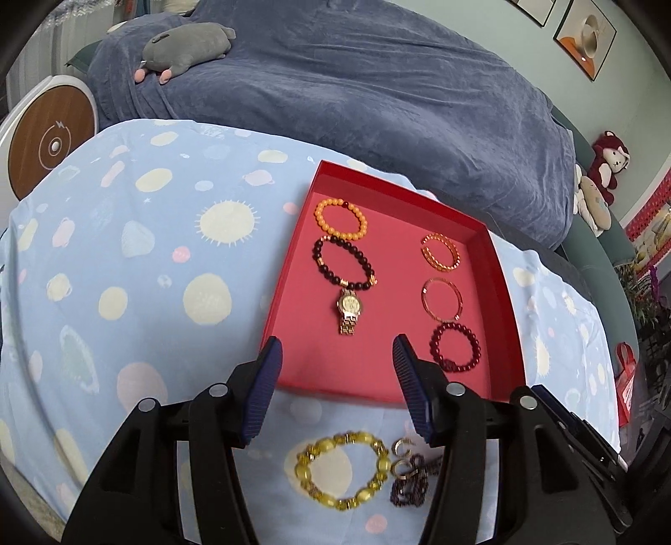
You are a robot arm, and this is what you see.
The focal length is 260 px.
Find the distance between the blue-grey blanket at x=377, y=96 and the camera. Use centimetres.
I'd say 79.7 cm.
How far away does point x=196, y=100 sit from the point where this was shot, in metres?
0.610 m.
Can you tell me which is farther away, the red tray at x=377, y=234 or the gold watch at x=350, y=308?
The red tray is the more distant one.
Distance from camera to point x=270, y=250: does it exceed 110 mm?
Yes.
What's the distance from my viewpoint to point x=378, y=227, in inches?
Somewhere near 12.2 in.
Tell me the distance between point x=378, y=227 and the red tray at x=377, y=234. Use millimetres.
~14 mm
